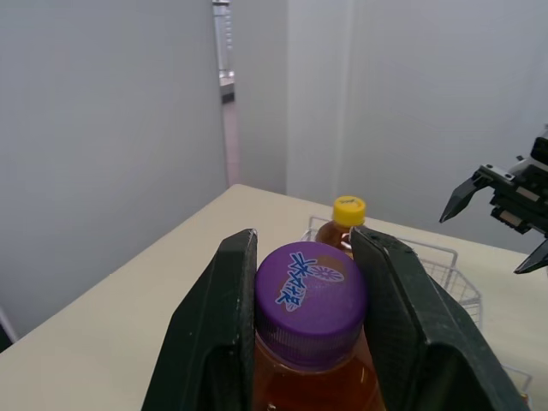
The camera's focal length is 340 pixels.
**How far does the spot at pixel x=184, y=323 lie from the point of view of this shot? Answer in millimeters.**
Depth: 63 mm.

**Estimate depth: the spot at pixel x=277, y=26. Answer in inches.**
33.6 in from the camera.

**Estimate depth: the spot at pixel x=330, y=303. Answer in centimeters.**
Somewhere near 7.9 cm.

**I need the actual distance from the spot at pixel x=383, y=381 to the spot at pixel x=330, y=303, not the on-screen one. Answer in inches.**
About 0.8 in, straight-line.

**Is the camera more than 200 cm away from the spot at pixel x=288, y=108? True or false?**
False

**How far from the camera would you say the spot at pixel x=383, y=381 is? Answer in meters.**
I'd say 0.074 m.

